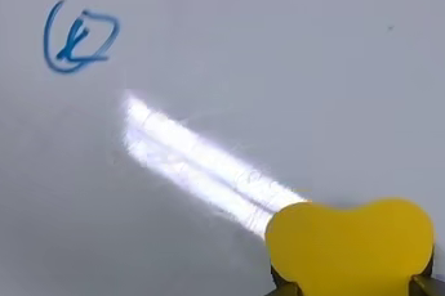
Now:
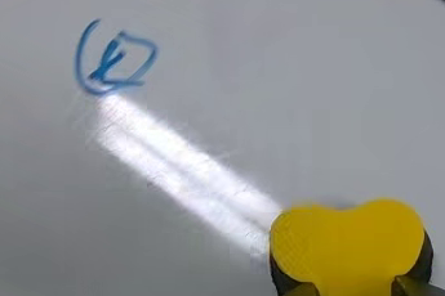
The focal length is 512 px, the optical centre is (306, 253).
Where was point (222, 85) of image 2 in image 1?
[182, 53]
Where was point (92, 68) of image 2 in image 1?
[59, 48]
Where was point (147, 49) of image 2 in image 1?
[110, 24]
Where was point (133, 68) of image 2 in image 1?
[97, 44]
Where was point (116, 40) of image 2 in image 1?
[80, 18]
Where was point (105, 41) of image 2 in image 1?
[70, 21]
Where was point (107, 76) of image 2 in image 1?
[74, 54]
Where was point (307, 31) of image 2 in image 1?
out of view
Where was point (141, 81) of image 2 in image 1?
[105, 56]
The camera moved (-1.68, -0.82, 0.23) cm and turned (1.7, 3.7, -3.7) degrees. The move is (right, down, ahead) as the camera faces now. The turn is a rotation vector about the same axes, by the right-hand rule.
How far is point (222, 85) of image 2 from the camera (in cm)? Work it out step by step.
In image 1: (182, 53)
Lens distortion: small
With the camera's turn undone = (182, 53) rotated by (-1.7, -3.7, 3.7) degrees = (161, 58)
Disparity in x = 161 - 222 = -61 px
Pixels from centre = 161 - 306 = -145 px
Depth = (focal length * move right - pixels from centre * move ahead) / disparity = (512 * (-1.68) - (-145) * 0.23) / (-61) = (-860.16 - (-33.35)) / (-61) = -826.81 / (-61) = 13.6 cm
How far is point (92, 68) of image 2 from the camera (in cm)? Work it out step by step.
In image 1: (59, 48)
Lens distortion: small
With the camera's turn undone = (59, 48) rotated by (-1.7, -3.7, 3.7) degrees = (34, 42)
Disparity in x = 34 - 92 = -58 px
Pixels from centre = 34 - 306 = -272 px
Depth = (focal length * move right - pixels from centre * move ahead) / disparity = (512 * (-1.68) - (-272) * 0.23) / (-58) = (-860.16 - (-62.56)) / (-58) = -797.6 / (-58) = 13.8 cm
